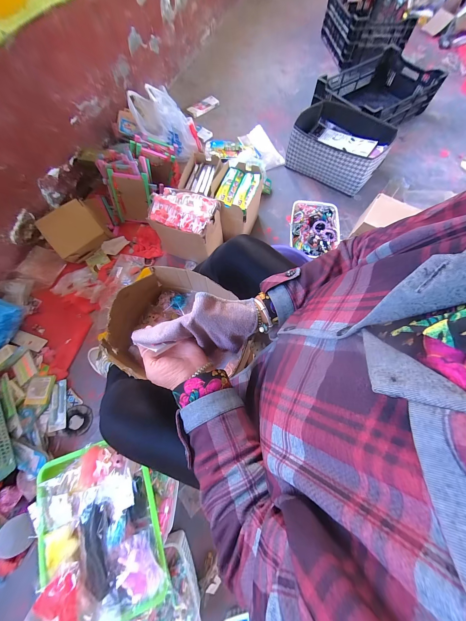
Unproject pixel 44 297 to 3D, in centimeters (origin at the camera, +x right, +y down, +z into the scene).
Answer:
(-79.1, -5.4, 91.5)

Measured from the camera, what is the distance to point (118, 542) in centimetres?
45.8

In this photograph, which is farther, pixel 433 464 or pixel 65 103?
pixel 65 103

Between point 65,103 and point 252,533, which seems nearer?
point 252,533

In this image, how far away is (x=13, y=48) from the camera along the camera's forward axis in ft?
2.470

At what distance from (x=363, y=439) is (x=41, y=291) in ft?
3.948

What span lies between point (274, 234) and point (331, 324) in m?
0.887

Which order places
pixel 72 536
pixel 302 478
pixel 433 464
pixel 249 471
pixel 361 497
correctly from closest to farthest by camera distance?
pixel 433 464 → pixel 361 497 → pixel 302 478 → pixel 249 471 → pixel 72 536

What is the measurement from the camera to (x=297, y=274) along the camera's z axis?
349 mm

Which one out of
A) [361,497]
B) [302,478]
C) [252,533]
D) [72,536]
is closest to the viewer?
[361,497]

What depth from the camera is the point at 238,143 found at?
4.179 ft

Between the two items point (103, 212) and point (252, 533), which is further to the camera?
point (103, 212)

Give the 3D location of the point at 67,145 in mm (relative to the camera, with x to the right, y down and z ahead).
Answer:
(-783, -782, 1034)

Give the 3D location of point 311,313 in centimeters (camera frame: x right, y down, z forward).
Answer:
(9.6, 0.4, 26.7)

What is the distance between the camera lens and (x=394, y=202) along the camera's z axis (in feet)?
3.069

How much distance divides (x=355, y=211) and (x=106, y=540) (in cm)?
152.1

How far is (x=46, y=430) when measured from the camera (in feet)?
2.352

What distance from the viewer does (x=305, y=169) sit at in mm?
1135

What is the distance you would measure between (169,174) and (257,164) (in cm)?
42.7

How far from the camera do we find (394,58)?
131.6 cm

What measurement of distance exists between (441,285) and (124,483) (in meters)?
0.679

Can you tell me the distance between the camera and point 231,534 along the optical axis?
22.7cm

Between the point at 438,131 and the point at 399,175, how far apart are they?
540mm
